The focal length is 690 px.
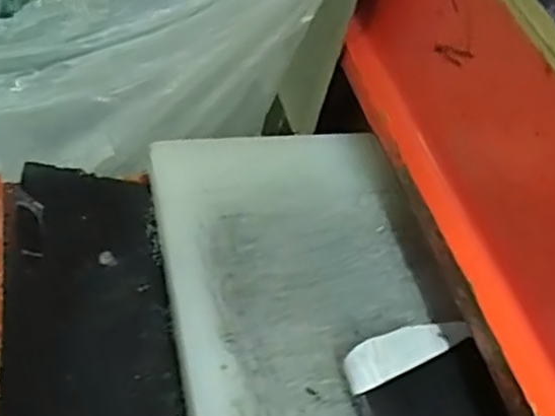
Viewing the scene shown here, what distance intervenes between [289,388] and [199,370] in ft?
0.22

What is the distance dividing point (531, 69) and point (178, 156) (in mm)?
290

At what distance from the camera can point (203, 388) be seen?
485 mm

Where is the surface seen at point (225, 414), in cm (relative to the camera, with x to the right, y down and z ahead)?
(-3.6, 14.4, 47.3)

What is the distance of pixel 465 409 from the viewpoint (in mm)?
515

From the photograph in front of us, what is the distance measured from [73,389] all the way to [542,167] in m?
0.36

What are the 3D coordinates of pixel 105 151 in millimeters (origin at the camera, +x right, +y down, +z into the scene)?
(-161, -53, 633)

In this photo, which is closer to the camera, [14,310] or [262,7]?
[14,310]

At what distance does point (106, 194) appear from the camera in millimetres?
596

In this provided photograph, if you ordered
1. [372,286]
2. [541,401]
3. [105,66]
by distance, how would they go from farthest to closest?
[105,66], [372,286], [541,401]

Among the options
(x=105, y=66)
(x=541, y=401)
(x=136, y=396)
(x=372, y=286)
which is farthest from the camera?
(x=105, y=66)

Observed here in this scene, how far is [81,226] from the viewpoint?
567 millimetres

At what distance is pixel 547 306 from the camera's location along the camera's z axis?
45.8cm

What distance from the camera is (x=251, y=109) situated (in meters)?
0.71

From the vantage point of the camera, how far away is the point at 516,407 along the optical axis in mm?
461

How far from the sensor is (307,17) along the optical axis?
61.3cm

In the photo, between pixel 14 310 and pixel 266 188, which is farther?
pixel 266 188

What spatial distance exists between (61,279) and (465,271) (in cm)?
30.7

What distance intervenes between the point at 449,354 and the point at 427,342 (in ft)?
0.06

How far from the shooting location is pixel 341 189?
62.9cm

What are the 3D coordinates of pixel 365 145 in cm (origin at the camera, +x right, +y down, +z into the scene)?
(8.2, -5.8, 66.7)

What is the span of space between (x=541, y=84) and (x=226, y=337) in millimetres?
272

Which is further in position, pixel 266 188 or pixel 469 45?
pixel 266 188
